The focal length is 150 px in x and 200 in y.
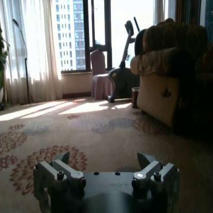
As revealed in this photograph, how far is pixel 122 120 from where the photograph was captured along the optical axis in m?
2.039

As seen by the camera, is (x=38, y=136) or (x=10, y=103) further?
(x=10, y=103)

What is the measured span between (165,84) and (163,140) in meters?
0.476

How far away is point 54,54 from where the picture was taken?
349.6cm

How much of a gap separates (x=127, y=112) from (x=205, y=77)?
1109 millimetres

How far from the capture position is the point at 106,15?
12.729 ft

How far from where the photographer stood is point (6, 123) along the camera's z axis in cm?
206.3

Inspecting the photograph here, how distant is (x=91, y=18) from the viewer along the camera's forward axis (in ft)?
12.472

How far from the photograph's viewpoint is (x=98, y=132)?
1671mm

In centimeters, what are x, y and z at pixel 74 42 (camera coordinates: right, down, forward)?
(-85.2, -128.4, 381.3)

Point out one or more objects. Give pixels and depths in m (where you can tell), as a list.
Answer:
- exercise bike (123, 66): 3.181 m
- pink chair (100, 74)

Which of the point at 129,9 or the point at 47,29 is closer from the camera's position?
the point at 47,29

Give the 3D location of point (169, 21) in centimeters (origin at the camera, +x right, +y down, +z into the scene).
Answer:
(91.1, -91.8, 216.0)

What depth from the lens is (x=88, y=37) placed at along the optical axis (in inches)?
152.58

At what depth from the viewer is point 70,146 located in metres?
1.371

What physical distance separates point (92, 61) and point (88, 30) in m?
0.678

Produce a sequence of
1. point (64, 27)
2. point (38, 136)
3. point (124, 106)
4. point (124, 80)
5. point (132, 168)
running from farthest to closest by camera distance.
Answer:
point (64, 27) > point (124, 80) > point (124, 106) > point (38, 136) > point (132, 168)

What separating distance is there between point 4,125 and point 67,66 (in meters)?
2.138
